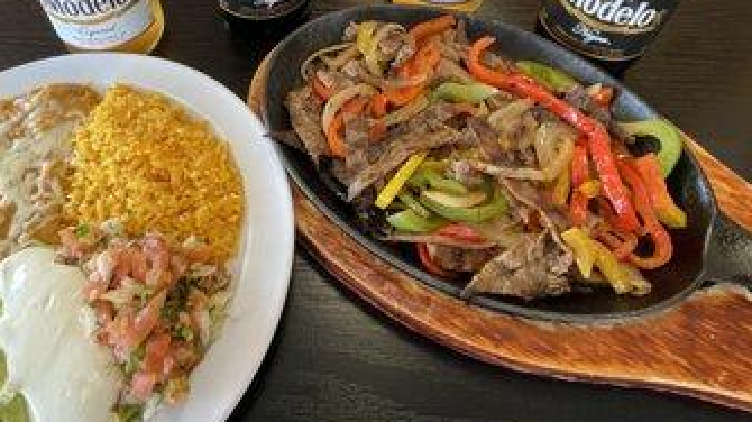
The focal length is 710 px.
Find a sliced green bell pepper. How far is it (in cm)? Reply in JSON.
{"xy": [470, 212], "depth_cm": 36.8}
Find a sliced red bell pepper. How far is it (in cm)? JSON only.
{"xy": [569, 117], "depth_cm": 38.8}
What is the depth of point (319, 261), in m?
0.386
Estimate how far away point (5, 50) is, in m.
0.505
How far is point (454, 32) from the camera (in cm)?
42.8
